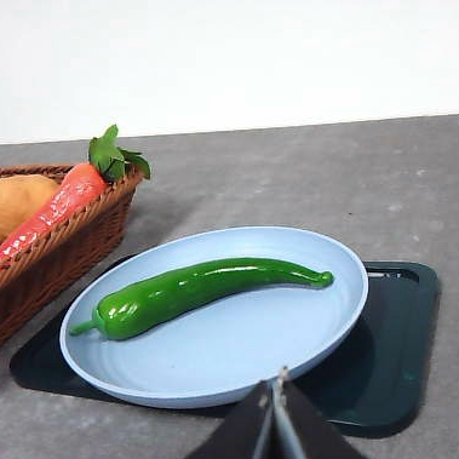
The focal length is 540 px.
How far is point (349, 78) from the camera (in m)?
0.724
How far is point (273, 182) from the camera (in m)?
0.603
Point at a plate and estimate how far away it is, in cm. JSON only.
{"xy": [200, 360], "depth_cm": 34.2}
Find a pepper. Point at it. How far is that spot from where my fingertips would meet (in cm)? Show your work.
Where the fingertips would meet: at (278, 420), depth ≈ 12.3 cm
Pepper: at (151, 302), depth ≈ 36.7 cm
Forward = object depth - fingertip depth = 36.7 - 12.3 = 24.4 cm
Right of the fingertips ≈ -8.3 cm
Down from the fingertips ≈ -2.1 cm
Straight-line distance = √(forward² + right² + down²) = √(24.4² + (-8.3)² + (-2.1)²) = 25.9 cm
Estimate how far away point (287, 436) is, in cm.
10.3
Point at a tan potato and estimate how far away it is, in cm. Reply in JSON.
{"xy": [12, 199], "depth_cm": 49.2}
